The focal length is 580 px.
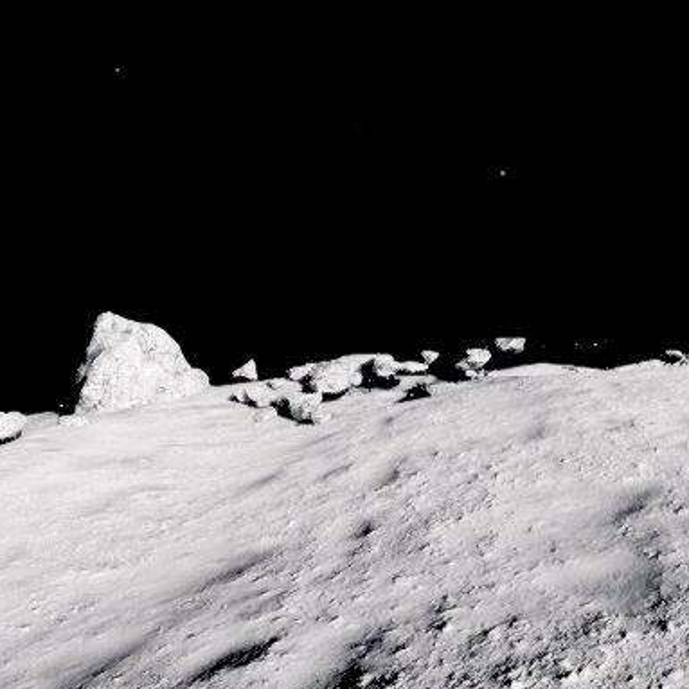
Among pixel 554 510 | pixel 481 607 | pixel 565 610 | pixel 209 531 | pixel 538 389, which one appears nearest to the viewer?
pixel 565 610

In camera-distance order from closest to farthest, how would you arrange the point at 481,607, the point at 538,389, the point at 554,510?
the point at 481,607
the point at 554,510
the point at 538,389

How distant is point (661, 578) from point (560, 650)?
115cm

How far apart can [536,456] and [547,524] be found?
5.93 feet

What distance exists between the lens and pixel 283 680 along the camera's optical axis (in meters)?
3.78

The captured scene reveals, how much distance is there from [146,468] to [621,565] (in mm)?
7908

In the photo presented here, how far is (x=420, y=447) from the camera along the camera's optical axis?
859 centimetres

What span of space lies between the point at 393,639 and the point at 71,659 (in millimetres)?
2753

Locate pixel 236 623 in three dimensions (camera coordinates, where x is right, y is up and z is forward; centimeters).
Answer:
(-87, -233, 490)

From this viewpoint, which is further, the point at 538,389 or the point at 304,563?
the point at 538,389

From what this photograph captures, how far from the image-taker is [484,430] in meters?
8.63

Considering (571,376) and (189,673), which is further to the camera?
(571,376)

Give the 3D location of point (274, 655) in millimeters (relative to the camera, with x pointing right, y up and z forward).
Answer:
(-476, -2218, 4160)

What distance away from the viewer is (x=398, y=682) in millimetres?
3436

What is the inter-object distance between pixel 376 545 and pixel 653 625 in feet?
9.91

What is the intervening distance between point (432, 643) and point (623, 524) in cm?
244

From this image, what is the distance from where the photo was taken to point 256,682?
3843 mm

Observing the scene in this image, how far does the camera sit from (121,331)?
15347mm

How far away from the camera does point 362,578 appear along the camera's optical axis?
527 centimetres

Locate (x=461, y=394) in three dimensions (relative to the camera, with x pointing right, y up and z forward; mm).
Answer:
(2333, -1033, 11132)

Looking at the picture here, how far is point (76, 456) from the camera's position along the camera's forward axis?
1066cm

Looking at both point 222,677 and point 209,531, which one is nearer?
point 222,677

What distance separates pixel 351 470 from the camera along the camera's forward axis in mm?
8300
